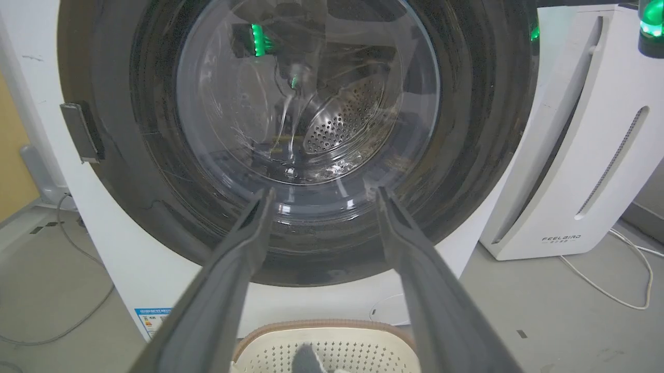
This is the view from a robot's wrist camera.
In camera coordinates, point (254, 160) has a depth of 35.9 cm.
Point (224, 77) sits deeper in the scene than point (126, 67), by 5.6 cm.
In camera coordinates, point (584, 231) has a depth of 73.5 cm.
